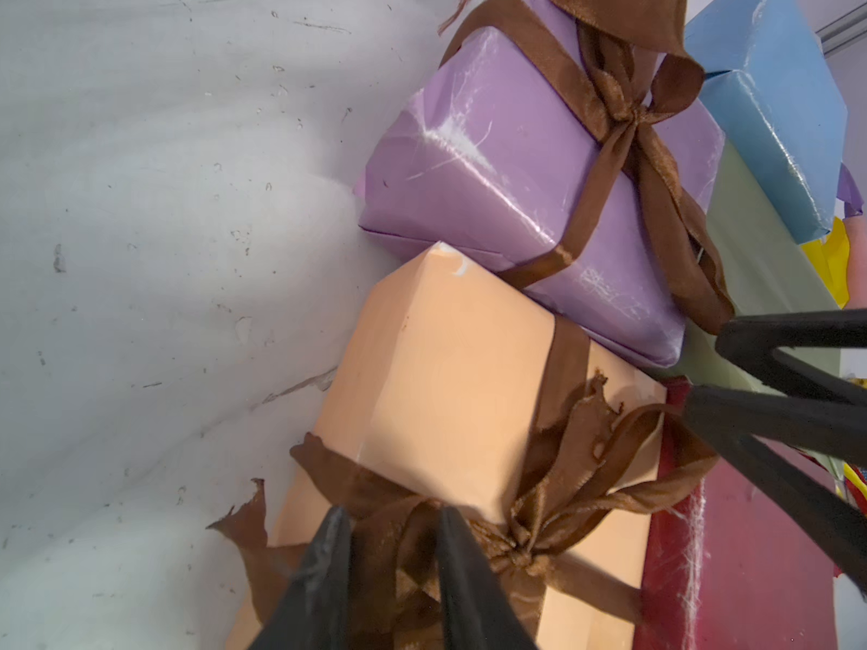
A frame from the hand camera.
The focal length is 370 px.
In the robot's wrist image, does the tool tip move up or down to aim at the lilac box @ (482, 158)?
[1] up
[2] down
[1] up
In the robot's wrist image, does the tool tip move up or down to aim at the brown ribbon bow @ (605, 96)?
[1] down
[2] up
[2] up
How far back from the lens is the brown ribbon bow @ (605, 96)?
[1] 0.230 m
[2] 0.143 m
[2] 0.143 m
what's the forward distance to the lilac box from the fingertips along the gripper's pointing direction
[1] 0.128 m
[2] 0.062 m
[2] 0.062 m
